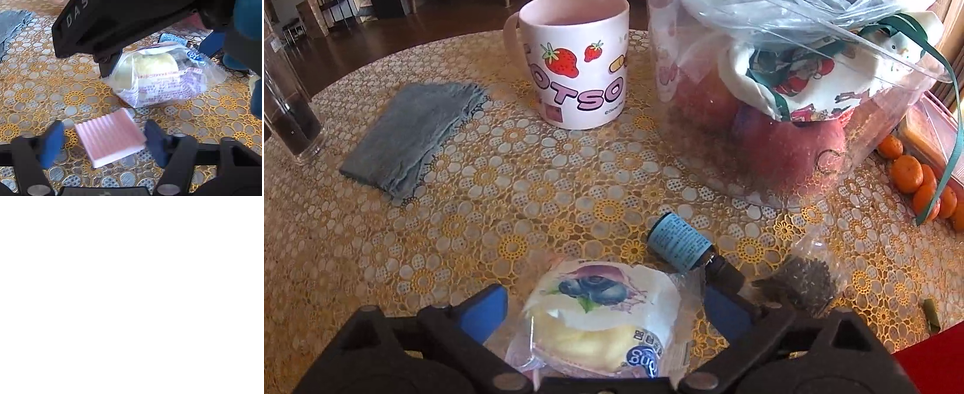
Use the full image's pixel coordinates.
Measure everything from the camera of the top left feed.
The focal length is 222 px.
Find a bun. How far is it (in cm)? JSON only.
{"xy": [161, 77], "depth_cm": 15.5}
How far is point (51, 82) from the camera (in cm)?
21.8
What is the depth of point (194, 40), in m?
0.283
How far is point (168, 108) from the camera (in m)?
0.186
